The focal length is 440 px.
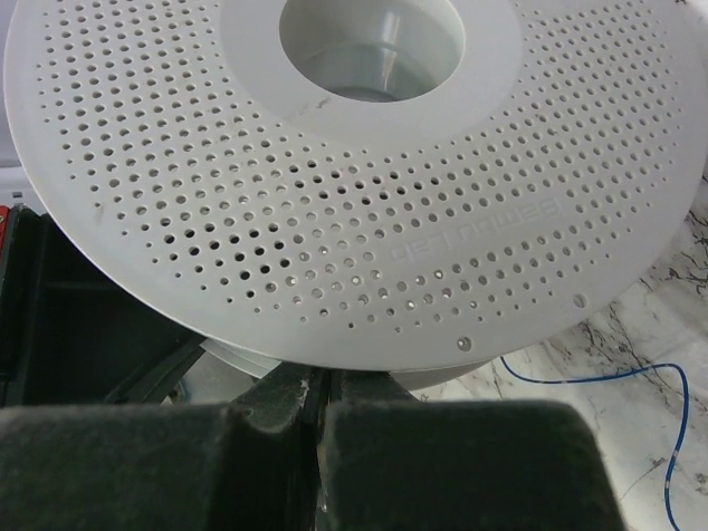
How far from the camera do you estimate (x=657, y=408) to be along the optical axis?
0.208 m

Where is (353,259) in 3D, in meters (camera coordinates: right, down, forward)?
(0.000, -0.001, 0.099)

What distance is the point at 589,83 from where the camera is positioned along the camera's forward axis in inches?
4.84

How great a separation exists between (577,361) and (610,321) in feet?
0.098

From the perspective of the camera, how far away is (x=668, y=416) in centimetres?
20.5

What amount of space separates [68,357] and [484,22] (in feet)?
0.533

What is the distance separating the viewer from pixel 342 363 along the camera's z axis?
3.69 inches

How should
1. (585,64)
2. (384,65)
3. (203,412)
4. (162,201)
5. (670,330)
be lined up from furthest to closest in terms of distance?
(670,330) > (384,65) > (585,64) > (162,201) > (203,412)

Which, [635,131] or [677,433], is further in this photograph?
[677,433]

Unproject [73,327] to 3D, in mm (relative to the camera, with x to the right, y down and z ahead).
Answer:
(-90, 20, 140)

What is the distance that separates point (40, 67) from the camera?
0.110m

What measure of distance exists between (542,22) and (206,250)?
0.118 metres

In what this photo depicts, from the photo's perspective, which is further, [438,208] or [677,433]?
[677,433]

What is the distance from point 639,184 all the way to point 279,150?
9.3 cm

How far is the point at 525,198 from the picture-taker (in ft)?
0.354

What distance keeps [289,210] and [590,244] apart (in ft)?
0.239

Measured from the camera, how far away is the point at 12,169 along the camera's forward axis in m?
0.415

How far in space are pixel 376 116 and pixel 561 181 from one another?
0.051 meters

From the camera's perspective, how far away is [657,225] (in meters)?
0.109

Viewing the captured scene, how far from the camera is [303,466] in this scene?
5.8 cm

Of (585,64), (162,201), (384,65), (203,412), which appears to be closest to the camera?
(203,412)

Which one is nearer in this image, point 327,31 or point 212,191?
point 212,191

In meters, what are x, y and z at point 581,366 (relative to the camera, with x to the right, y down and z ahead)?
(0.123, 0.055, 0.234)
